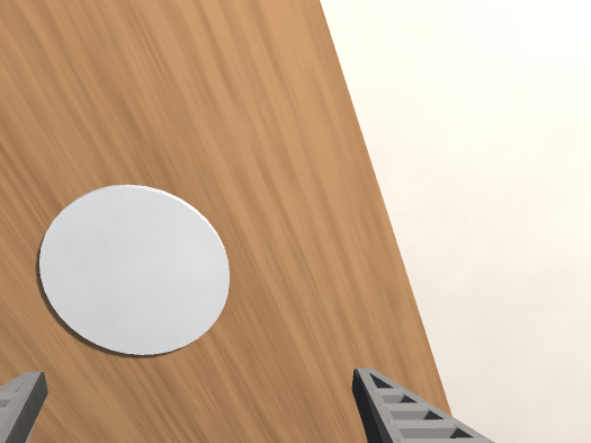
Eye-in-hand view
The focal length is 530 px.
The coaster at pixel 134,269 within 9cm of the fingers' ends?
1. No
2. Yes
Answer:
1
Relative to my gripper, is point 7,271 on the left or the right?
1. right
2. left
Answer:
2
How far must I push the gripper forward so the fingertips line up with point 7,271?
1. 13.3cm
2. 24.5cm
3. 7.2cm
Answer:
1
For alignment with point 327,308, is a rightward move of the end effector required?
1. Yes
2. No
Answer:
1
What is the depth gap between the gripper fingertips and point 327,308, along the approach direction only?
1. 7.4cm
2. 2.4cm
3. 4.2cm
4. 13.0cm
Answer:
4
